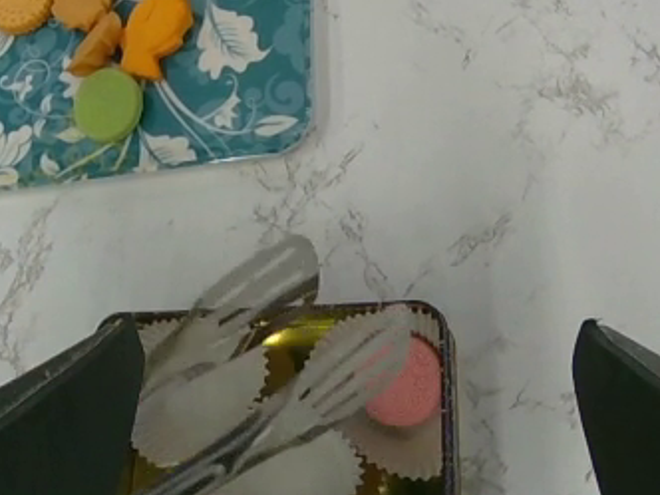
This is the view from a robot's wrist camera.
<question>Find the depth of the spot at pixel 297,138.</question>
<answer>Maybe 0.442 meters.</answer>
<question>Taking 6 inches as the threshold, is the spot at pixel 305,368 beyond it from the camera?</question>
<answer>yep</answer>
